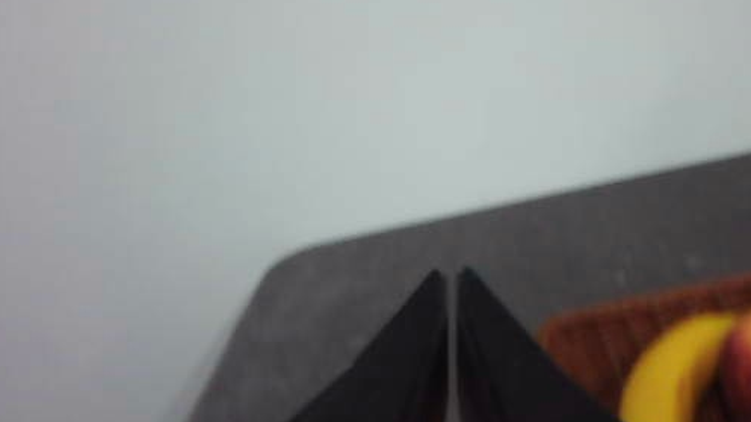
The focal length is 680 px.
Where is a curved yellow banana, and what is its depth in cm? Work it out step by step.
Location: (671, 374)
Endpoints: (631, 372), (701, 392)
Span in the image = √((701 - 631)² + (392 - 372)²) = 73 px
Real span ≈ 4.3 cm
Depth = focal length · real span / span in the image = 680 · 4.3 / 73 = 40.1 cm
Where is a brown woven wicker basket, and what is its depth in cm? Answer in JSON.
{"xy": [597, 342], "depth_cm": 47.9}
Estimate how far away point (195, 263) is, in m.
0.840
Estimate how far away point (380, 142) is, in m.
0.799
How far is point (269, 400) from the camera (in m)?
0.579
